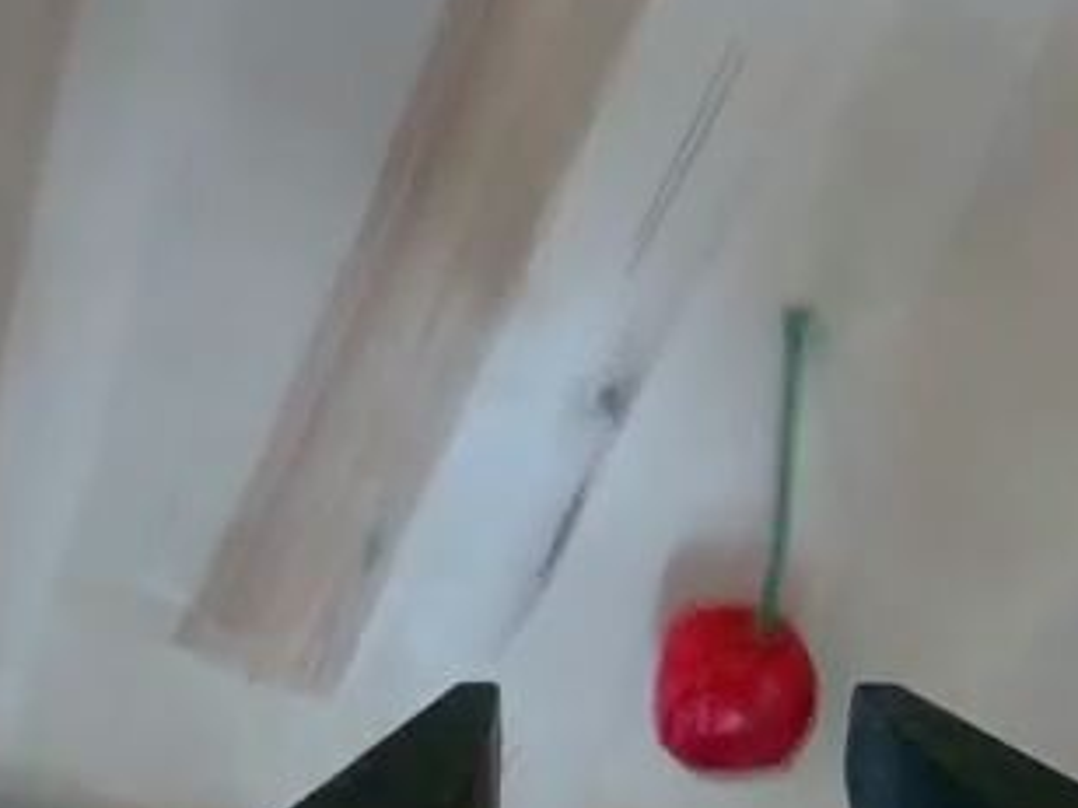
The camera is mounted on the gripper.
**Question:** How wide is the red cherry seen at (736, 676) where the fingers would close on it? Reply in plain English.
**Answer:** I'd say 0.8 in.

